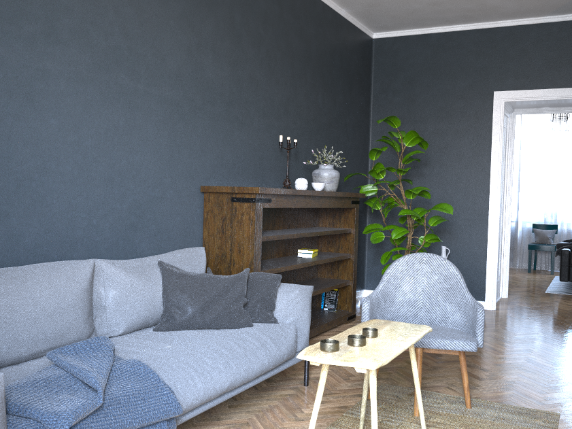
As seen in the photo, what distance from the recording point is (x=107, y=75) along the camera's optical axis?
3.27 m

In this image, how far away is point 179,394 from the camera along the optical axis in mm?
2370

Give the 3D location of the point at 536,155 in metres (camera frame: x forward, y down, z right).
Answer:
(10.22, -1.02, 4.31)

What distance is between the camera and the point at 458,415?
3.09 m

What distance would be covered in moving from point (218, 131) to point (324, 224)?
1.76 m

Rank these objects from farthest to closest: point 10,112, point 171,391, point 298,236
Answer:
1. point 298,236
2. point 10,112
3. point 171,391

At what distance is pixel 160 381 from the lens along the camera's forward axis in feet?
7.57

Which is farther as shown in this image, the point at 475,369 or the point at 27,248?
the point at 475,369

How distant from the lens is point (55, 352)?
2.27m

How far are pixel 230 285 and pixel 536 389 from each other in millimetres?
1965

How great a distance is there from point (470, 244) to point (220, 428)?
13.8 feet

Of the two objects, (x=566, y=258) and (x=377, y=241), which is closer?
(x=377, y=241)

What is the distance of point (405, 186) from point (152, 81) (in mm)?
3782

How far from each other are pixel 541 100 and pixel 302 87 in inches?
99.4

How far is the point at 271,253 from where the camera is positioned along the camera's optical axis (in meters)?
4.85

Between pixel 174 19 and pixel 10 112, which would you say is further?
pixel 174 19

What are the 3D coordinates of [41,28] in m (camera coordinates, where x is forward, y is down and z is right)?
(2.89, -0.88, -1.15)

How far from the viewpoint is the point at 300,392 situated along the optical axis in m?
3.43

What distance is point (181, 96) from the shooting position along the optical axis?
12.6 ft

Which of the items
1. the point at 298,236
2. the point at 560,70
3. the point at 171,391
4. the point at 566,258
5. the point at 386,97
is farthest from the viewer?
the point at 566,258

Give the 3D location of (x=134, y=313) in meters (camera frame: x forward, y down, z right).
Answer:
(2.95, 0.48, -0.73)

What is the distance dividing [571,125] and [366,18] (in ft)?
17.8

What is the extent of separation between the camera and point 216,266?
401cm
